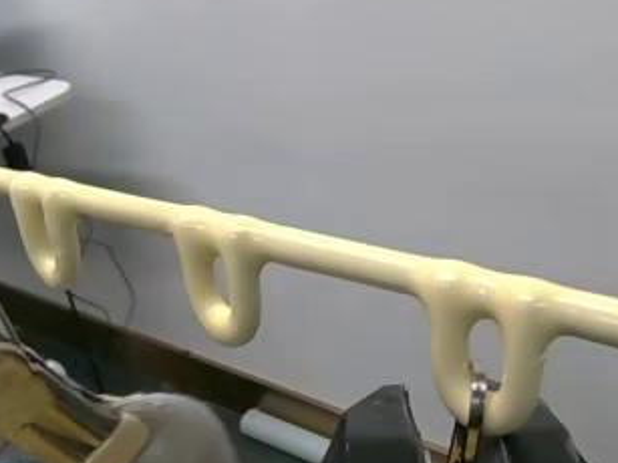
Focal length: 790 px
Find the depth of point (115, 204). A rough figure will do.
11 centimetres
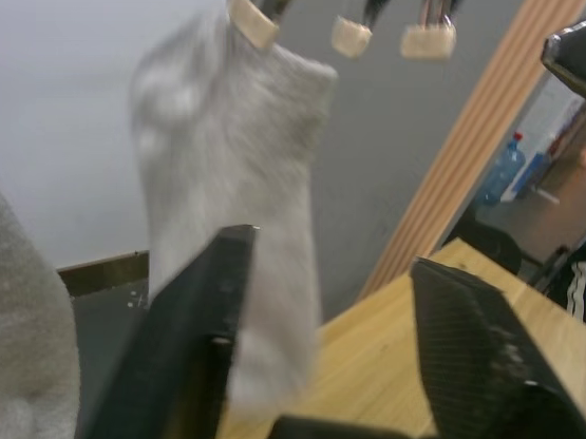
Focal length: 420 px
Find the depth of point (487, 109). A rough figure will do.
57 centimetres
